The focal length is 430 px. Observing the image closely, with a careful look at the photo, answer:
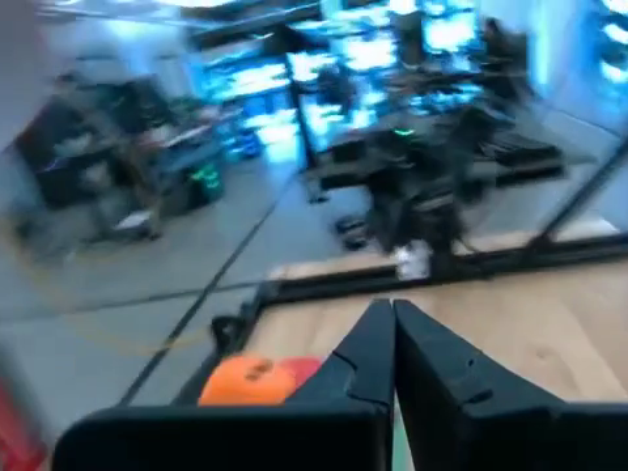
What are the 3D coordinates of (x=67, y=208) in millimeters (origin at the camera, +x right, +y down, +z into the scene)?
(-2479, -270, 4493)

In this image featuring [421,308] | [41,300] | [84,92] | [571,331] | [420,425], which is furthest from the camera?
[84,92]

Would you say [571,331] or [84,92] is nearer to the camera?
[571,331]

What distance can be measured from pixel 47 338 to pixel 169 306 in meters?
0.815

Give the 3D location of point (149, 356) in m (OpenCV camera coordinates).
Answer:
(-0.912, 0.678, 2.442)

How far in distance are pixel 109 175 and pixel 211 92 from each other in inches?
54.77

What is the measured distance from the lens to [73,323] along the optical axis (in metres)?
3.048

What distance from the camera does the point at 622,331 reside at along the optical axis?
1.776ft

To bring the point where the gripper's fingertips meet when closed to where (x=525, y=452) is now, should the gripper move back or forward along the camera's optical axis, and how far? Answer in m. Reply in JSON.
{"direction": "back", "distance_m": 0.069}

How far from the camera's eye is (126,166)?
4542 millimetres

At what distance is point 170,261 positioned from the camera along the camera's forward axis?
372.6 cm

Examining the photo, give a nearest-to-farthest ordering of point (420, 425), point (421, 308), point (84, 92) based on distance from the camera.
point (420, 425)
point (421, 308)
point (84, 92)

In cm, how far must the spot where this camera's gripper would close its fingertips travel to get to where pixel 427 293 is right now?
67.6

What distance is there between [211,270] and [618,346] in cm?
306.2

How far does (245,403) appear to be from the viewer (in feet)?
1.309

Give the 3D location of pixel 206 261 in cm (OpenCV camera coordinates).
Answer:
(-86.8, 20.8, 353.4)

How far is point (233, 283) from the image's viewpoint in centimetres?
302.8

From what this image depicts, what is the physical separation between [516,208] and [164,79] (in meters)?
4.410

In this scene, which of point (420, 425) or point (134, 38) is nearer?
point (420, 425)

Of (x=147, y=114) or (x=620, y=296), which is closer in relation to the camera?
(x=620, y=296)

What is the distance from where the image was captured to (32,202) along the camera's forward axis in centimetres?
470.9

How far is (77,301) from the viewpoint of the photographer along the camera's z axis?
133.26 inches

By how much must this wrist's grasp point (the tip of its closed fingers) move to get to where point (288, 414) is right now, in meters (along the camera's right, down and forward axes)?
(-0.022, -0.005, -0.072)

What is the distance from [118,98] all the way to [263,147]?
1539mm

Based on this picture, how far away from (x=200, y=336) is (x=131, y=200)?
2.654 m

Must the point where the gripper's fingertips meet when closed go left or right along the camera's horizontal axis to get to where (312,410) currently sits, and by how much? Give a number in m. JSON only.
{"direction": "left", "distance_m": 0.020}

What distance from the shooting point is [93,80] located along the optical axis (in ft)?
14.598
